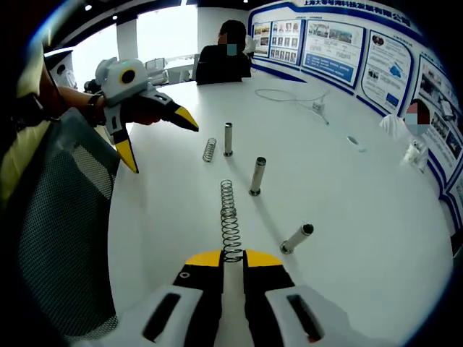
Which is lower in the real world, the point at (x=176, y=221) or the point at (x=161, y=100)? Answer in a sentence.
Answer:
The point at (x=176, y=221) is lower.
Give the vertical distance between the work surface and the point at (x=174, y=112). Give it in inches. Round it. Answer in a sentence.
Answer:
Its height is 3 inches.
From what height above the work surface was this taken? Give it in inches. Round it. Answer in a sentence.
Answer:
It's 7 inches up.
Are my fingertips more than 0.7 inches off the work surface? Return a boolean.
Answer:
true
